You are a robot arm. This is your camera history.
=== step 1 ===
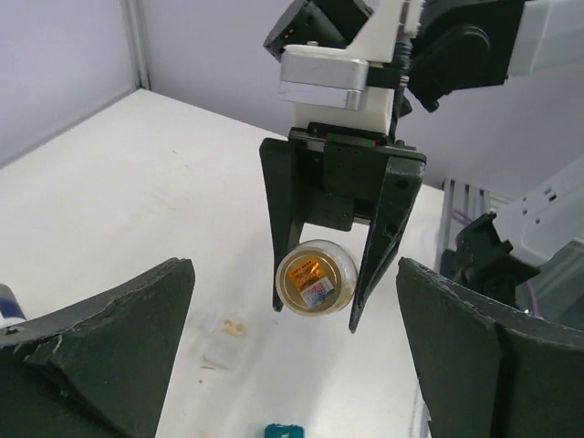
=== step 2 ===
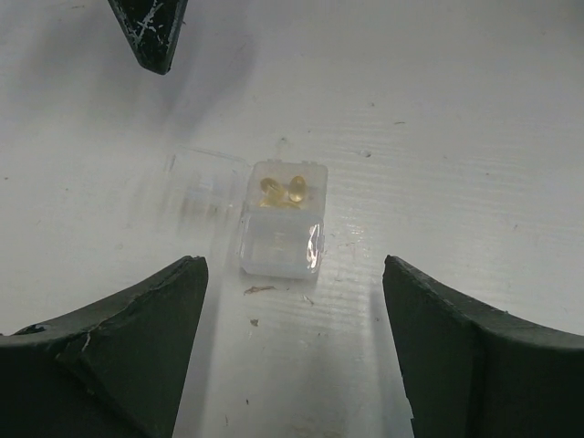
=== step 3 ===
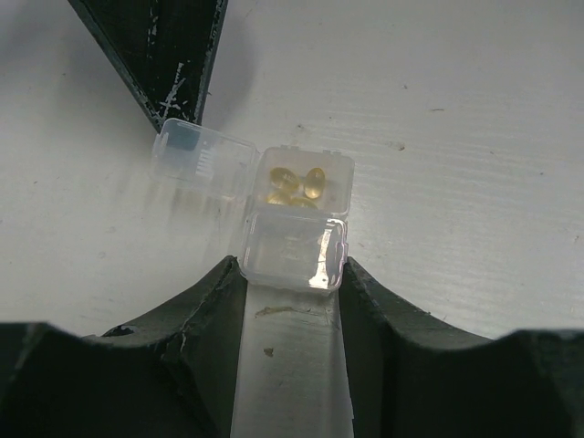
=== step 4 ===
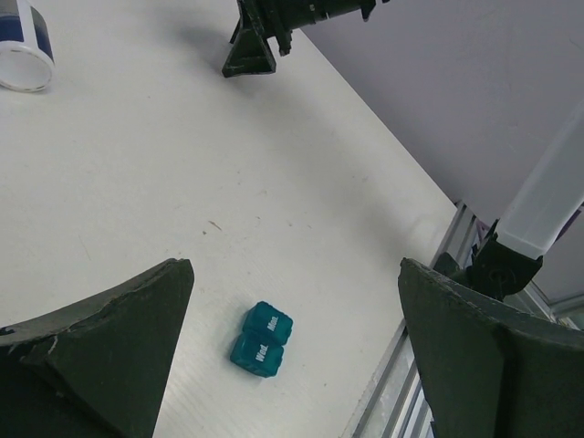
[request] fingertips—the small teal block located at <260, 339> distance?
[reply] 18.2 cm.
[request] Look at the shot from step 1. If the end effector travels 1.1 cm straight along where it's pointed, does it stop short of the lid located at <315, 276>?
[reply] Yep.
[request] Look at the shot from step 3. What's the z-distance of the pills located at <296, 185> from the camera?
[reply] 16.4 cm.
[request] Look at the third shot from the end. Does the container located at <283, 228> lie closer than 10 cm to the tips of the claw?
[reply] Yep.
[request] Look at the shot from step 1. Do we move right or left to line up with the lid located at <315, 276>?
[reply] Right.
